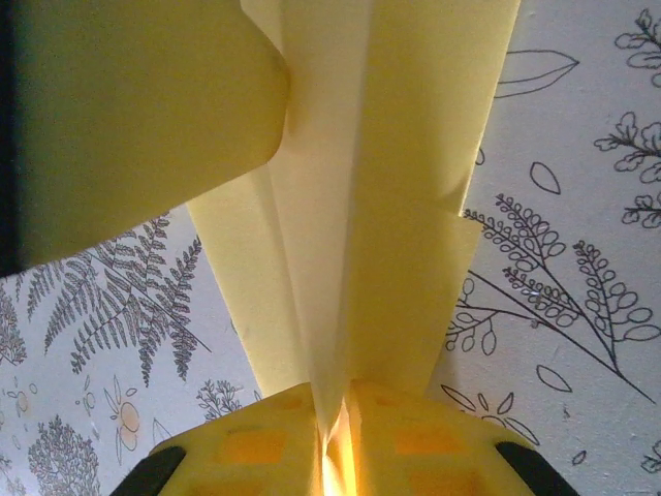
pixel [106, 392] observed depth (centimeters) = 14.7
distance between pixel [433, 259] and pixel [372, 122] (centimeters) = 3.2
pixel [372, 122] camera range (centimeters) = 8.6
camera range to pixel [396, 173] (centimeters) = 8.5
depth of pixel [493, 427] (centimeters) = 6.8
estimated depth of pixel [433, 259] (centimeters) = 8.3
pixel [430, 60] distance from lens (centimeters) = 7.9
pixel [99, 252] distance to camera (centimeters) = 14.5
